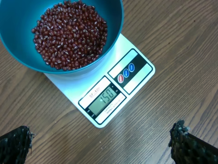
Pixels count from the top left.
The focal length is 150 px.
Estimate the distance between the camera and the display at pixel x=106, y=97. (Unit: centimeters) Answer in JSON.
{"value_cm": 25.9}

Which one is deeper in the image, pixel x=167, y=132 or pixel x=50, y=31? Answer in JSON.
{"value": "pixel x=167, y=132"}

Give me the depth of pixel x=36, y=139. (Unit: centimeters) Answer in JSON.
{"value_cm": 25.5}

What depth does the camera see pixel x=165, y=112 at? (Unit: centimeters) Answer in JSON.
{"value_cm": 27.8}

